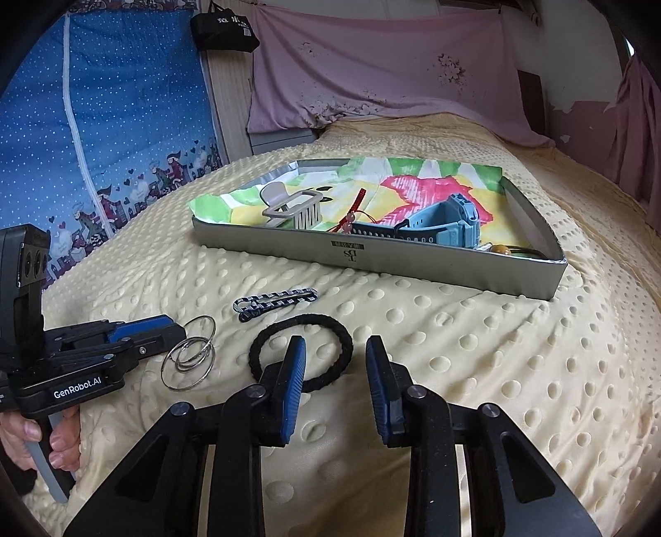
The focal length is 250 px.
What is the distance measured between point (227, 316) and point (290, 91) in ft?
5.050

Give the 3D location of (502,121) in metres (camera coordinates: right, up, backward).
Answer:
(0.964, 0.891, -0.990)

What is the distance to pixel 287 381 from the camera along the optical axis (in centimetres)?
8.3

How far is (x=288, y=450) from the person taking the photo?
0.087m

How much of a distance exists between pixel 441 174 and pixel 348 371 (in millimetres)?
327

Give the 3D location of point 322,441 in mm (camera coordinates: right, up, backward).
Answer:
(-4, -67, -90)

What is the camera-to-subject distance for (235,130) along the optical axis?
1251 mm

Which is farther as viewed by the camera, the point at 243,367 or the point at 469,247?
the point at 469,247

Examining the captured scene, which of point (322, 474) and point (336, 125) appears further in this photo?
point (336, 125)

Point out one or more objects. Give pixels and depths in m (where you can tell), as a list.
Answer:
- red tassel [356, 207]: 0.216 m
- grey tray [372, 258]: 0.176 m
- black braided hair tie [345, 346]
- striped hair clip [275, 300]: 0.170 m
- blue watch [448, 226]: 0.173 m

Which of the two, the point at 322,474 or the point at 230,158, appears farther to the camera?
the point at 230,158

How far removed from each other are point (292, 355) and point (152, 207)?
49.7cm

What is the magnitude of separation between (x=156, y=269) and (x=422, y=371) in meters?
0.260

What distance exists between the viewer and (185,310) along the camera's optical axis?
0.178 metres

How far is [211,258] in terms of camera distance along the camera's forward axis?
8.82 inches

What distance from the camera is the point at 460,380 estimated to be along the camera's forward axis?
0.104 metres

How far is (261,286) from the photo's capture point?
18.6 cm

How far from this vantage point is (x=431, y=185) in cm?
32.2
